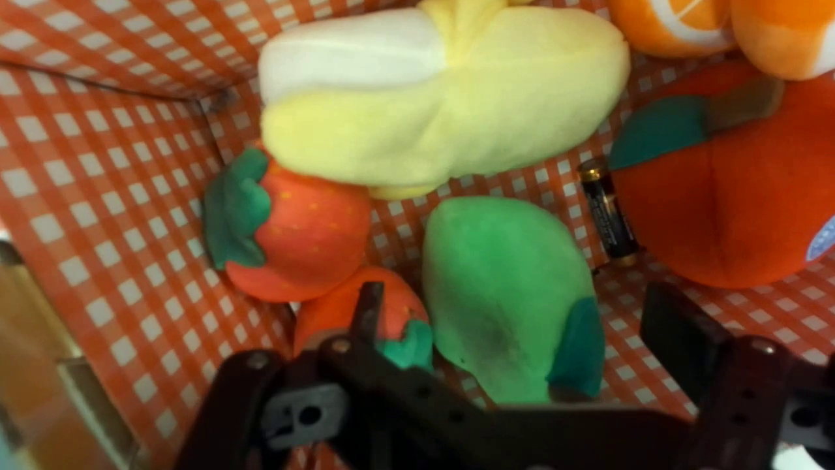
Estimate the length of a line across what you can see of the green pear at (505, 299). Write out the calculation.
Real span: about 5.6 cm
Edge pixels: (426, 307), (594, 292)
Span in pixels = sqrt((594 - 426)^2 + (307 - 292)^2) = 169 px
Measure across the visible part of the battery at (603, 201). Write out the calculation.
Real span: about 4.7 cm
Edge pixels: (588, 160), (626, 261)
Span in pixels = sqrt((626 - 588)^2 + (261 - 160)^2) = 108 px
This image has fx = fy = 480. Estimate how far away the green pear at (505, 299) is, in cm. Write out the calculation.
Depth = focal length * real span / span in pixels = 480 * 5.6 / 169 = 15.9 cm
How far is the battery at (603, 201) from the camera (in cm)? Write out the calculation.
Depth = focal length * real span / span in pixels = 480 * 4.7 / 108 = 20.9 cm
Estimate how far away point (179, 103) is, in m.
0.163
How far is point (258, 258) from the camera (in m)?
0.135
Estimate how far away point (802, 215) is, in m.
0.137
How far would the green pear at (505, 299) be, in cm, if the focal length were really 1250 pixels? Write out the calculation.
Depth = focal length * real span / span in pixels = 1250 * 5.6 / 169 = 41.4 cm
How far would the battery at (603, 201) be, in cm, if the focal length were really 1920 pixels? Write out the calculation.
Depth = focal length * real span / span in pixels = 1920 * 4.7 / 108 = 83.6 cm
